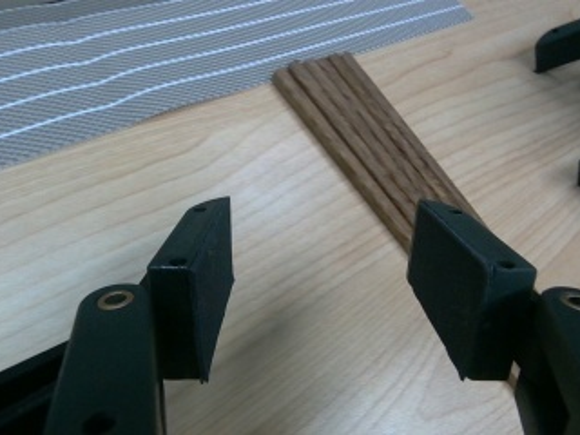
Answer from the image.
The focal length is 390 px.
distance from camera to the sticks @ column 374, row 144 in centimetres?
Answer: 17.4
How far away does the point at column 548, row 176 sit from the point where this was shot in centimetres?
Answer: 19.7
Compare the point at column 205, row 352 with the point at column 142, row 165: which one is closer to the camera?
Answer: point at column 205, row 352
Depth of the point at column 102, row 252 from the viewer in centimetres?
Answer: 13.1
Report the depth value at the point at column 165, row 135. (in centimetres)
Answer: 15.7
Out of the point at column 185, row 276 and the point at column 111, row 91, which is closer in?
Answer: point at column 185, row 276
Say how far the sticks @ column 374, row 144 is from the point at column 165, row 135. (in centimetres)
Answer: 8.9
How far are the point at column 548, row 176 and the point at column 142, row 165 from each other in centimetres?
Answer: 19.2
